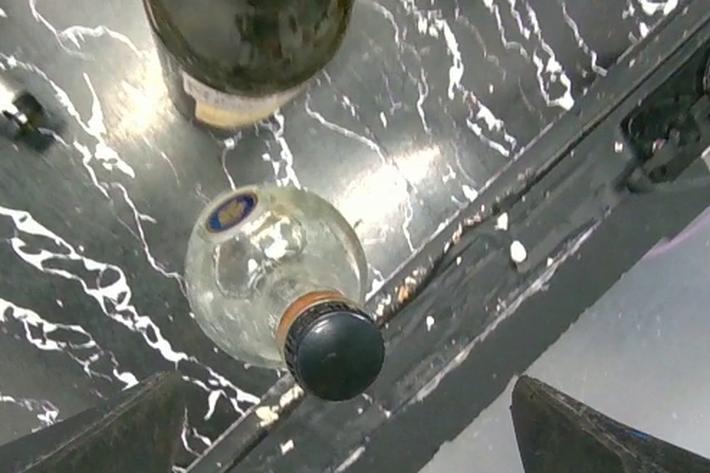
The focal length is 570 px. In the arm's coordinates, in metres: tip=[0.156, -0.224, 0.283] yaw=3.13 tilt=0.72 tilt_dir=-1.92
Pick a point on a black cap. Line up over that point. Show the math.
Black cap: at (334, 345)
Spot straight below the gripper: (336, 374)
Error right in the picture ≈ -0.001 m
Error up in the picture ≈ 0.009 m
Picture right, in the arm's axes = (cos(yaw), sin(yaw)) = (cos(3.13), sin(3.13)) = (-1.000, 0.012)
Picture up, in the arm's axes = (-sin(yaw), cos(yaw)) = (-0.012, -1.000)
Move = error right × picture right + error up × picture up = -0.001 × (-1.000, 0.012) + 0.009 × (-0.012, -1.000) = (0.001, -0.009) m
Goal = tip + move = (0.156, -0.224) + (0.001, -0.009) = (0.157, -0.233) m
Distance to move = √(0.001² + (-0.009)²) = 0.009 m
Lined up before moving (within 0.02 m)? 0.009 < 0.02, so yes
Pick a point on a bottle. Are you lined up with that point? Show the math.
Bottle: at (245, 36)
Spot straight below the gripper: (336, 374)
Error right in the picture ≈ -0.018 m
Error up in the picture ≈ 0.100 m
Picture right, in the arm's axes = (cos(yaw), sin(yaw)) = (cos(3.13), sin(3.13)) = (-1.000, 0.012)
Picture up, in the arm's axes = (-sin(yaw), cos(yaw)) = (-0.012, -1.000)
Move = error right × picture right + error up × picture up = -0.018 × (-1.000, 0.012) + 0.100 × (-0.012, -1.000) = (0.017, -0.100) m
Goal = tip + move = (0.156, -0.224) + (0.017, -0.100) = (0.173, -0.324) m
Distance to move = √(0.017² + (-0.100)²) = 0.101 m
Lined up (within 0.02 m)? 0.101 ≥ 0.02, so no
